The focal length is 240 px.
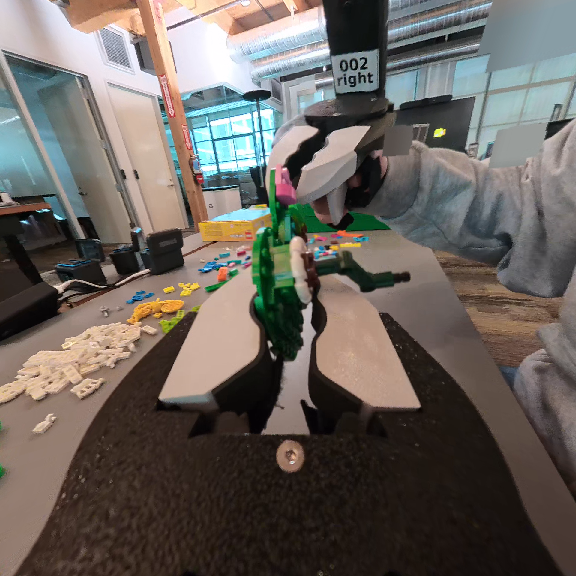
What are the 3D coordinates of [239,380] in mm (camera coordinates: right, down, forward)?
(-14, 26, 68)

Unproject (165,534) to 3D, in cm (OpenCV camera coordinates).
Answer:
(-2.0, 4.0, 4.0)

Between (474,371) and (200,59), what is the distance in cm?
574.5

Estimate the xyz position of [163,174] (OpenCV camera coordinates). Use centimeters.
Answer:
(-242.3, -221.8, 470.8)

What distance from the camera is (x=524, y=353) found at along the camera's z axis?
1141 mm

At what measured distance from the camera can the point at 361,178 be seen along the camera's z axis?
0.635 ft

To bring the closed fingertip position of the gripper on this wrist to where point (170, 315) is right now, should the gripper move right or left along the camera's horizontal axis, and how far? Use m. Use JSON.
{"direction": "left", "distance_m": 0.171}

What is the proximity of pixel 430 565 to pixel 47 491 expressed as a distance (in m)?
0.227

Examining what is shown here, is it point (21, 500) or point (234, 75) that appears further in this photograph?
point (234, 75)

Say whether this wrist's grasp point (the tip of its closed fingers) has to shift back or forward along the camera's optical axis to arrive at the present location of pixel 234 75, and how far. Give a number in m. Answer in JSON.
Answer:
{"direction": "forward", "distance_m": 4.260}

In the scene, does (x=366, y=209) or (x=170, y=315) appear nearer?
(x=366, y=209)

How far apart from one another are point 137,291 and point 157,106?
5671 mm

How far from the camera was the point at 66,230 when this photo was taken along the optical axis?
354.3cm

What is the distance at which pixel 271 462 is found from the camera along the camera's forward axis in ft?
0.159

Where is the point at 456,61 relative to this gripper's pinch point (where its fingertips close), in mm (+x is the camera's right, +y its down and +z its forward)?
(3316, -4432, 4606)

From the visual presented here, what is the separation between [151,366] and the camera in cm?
7.1

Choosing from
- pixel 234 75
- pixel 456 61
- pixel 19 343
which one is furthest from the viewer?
pixel 456 61

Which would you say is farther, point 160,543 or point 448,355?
point 448,355

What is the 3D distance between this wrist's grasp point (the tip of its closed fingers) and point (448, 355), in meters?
0.191

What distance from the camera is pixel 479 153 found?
467.3 centimetres

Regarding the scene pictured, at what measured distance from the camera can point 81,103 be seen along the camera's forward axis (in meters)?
3.499

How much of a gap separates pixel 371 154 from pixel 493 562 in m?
0.212

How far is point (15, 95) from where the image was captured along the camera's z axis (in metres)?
2.730

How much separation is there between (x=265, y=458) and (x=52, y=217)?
187.72 inches

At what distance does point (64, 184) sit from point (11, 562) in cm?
555.7

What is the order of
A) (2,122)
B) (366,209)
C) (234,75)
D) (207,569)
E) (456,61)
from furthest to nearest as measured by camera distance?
(456,61)
(234,75)
(2,122)
(366,209)
(207,569)

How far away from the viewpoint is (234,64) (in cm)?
438.1
